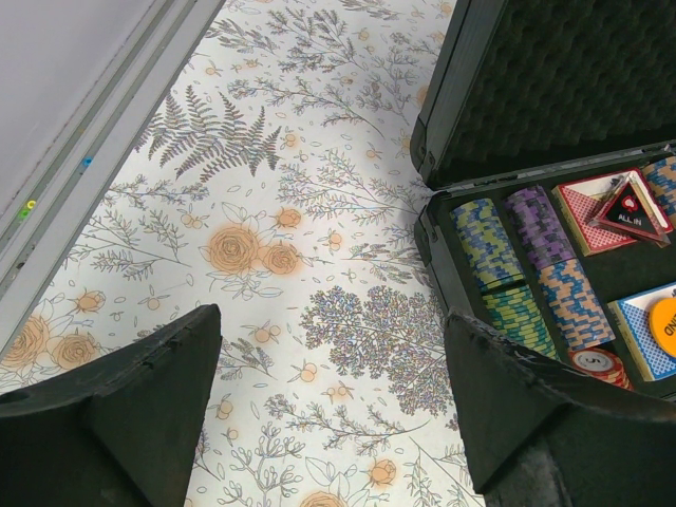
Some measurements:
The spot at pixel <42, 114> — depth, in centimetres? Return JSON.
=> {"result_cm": 41}
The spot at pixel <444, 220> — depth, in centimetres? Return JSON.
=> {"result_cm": 37}
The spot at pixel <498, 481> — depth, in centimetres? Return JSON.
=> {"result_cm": 10}
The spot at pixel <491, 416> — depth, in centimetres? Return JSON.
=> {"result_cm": 10}
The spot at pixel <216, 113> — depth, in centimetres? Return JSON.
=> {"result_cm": 43}
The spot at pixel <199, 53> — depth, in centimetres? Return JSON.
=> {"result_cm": 45}
